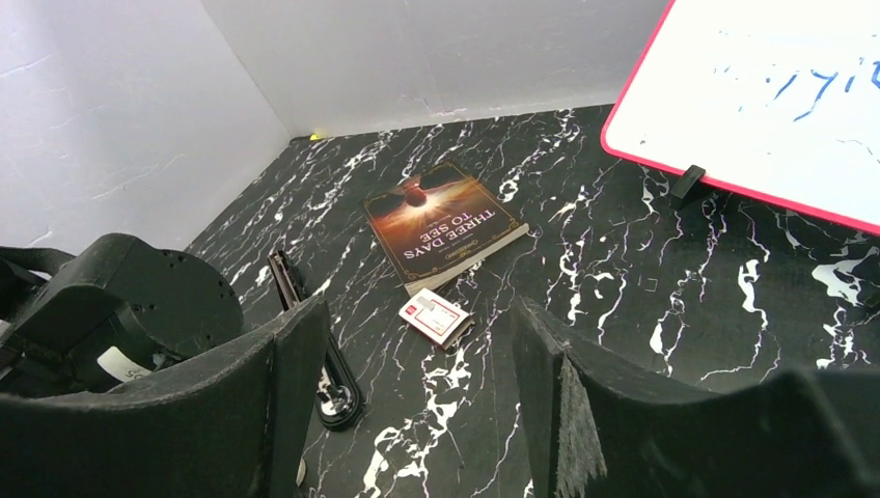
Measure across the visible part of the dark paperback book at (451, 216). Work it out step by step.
True size ≈ 14.1 cm
Edges: (386, 252), (491, 195)
Size in the image = √((491 − 386)² + (252 − 195)²) = 119 px
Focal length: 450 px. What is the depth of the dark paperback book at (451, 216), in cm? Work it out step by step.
Depth = focal length × true size ÷ size in the image = 450 × 14.1 ÷ 119 = 53.3 cm
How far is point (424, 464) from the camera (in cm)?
33.7
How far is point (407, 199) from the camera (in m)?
0.591
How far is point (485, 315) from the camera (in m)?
0.418
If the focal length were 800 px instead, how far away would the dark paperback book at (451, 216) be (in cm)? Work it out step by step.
Depth = focal length × true size ÷ size in the image = 800 × 14.1 ÷ 119 = 94.8 cm
